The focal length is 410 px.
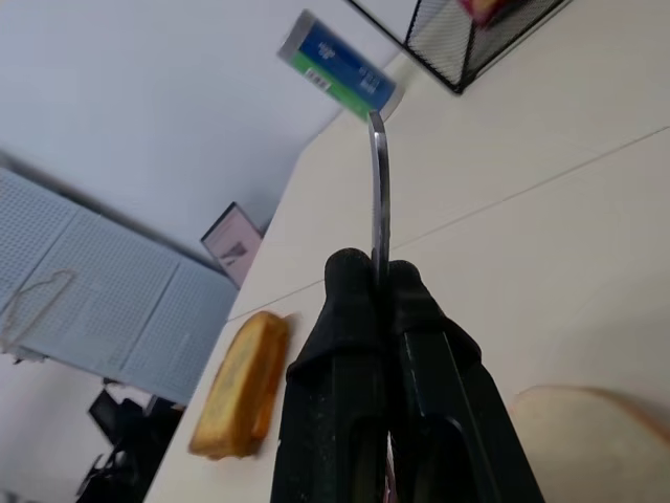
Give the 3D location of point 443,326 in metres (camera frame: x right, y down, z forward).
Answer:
(0.020, 0.013, 0.071)

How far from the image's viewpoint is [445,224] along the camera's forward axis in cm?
27.2

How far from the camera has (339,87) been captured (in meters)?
0.47

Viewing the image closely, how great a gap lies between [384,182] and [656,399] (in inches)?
4.80

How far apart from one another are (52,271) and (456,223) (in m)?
1.36

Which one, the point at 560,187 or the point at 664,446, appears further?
the point at 560,187

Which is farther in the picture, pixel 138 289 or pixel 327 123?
pixel 138 289

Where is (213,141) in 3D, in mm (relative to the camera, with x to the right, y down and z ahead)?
(-256, -242, 898)

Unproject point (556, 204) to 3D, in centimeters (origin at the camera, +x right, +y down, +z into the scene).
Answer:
(11.1, -2.3, 20.0)

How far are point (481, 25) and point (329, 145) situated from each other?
0.33 m

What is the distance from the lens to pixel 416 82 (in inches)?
18.44

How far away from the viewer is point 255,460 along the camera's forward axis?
0.33m

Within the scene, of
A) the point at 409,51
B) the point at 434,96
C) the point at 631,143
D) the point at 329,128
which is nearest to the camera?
the point at 631,143

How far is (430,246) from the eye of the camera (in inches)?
10.76

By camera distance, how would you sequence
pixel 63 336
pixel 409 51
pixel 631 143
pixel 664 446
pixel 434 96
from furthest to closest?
1. pixel 63 336
2. pixel 434 96
3. pixel 409 51
4. pixel 631 143
5. pixel 664 446

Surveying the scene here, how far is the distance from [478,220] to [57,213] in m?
1.42

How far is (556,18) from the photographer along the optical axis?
0.940 feet

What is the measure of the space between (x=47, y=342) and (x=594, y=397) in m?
1.43

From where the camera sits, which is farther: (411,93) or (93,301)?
(93,301)

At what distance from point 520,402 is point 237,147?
0.83m

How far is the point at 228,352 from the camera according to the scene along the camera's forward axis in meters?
0.44

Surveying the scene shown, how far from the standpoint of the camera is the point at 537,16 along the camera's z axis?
299 millimetres

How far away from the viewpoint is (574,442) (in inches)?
4.97
